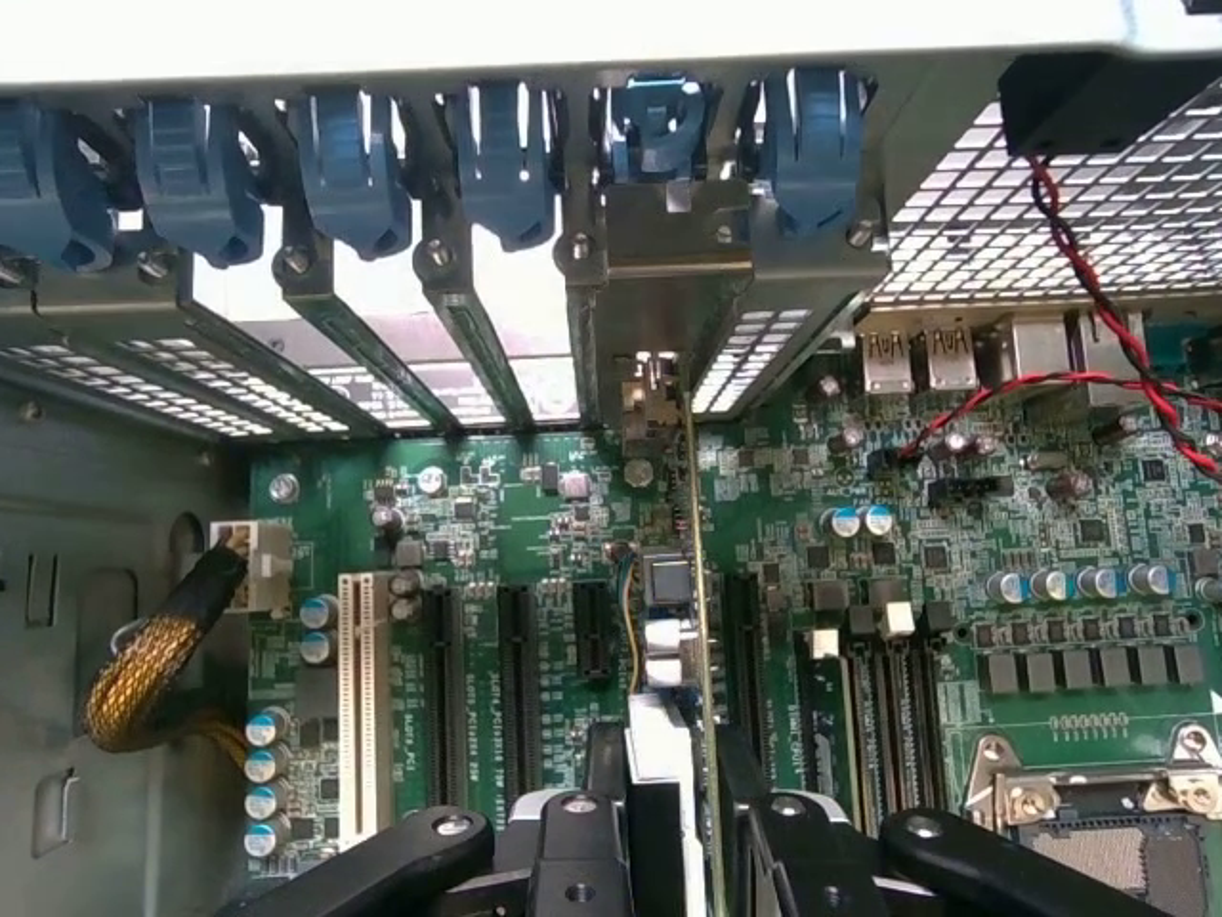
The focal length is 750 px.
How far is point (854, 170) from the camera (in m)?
0.096
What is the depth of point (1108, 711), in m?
0.205
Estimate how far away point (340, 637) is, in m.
0.195
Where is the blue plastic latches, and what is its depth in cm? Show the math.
Pixel: (344, 161)
Edges: (304, 183), (397, 164)
Size in the image = √((397 − 304)² + (183 − 164)²) = 95 px
Physical size ≈ 1.2 cm
Distance from the camera = focal length × physical size ÷ size in the image = 750 × 1.2 ÷ 95 = 9.5 cm
